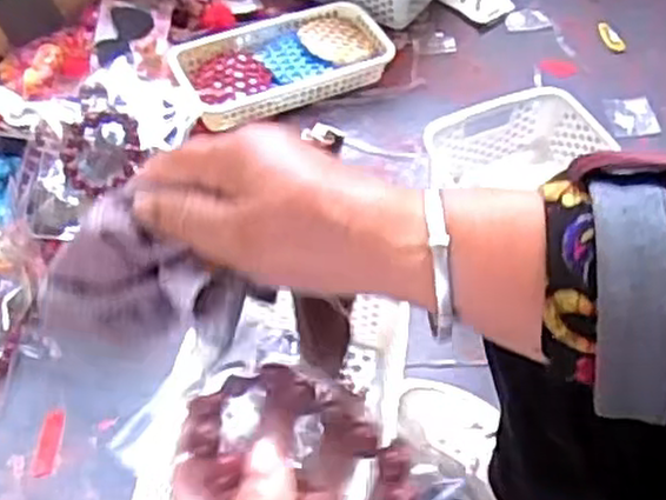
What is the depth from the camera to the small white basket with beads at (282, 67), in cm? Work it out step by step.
Edge pixels: (184, 92), (386, 32)
Actual span across the line of sight ≈ 26.7 cm
Span in pixels = sqrt((386 - 184)^2 + (92 - 32)^2) = 211 px
Focal length ≈ 850 px
Depth = focal length * actual span / span in pixels = 850 * 26.7 / 211 = 107.6 cm
